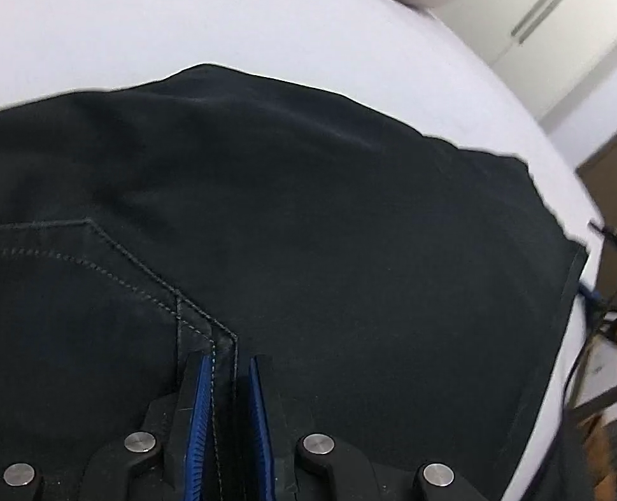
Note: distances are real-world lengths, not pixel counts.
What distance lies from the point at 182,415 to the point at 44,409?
0.149 ft

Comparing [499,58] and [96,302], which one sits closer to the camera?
[96,302]

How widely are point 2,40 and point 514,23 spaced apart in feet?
8.35

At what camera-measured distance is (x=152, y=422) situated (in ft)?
0.26

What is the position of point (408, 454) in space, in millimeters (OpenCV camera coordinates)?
(43, 80, 142)

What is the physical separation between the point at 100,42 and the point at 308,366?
0.24 m

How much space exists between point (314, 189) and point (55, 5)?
0.25 metres

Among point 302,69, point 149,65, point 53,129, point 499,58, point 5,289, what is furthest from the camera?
point 499,58

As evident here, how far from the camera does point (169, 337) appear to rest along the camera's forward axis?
0.12 m

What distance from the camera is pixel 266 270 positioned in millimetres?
155

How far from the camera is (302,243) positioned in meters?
0.17

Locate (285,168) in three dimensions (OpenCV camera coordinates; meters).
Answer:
(-0.010, -0.040, 0.190)

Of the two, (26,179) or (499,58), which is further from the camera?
(499,58)

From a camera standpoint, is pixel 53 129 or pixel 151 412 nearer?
pixel 151 412

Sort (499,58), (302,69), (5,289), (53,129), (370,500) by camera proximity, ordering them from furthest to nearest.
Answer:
(499,58) → (302,69) → (53,129) → (5,289) → (370,500)

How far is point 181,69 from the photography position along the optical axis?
0.786 feet

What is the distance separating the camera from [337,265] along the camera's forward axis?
0.578 feet

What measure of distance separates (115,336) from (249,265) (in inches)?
2.32

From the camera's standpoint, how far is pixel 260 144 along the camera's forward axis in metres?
0.19

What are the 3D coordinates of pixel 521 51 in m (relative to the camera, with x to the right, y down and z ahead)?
(1.333, -1.180, 1.928)

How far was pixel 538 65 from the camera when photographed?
6.296ft

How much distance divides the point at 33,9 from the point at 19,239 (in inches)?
8.98

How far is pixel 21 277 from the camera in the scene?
102 millimetres
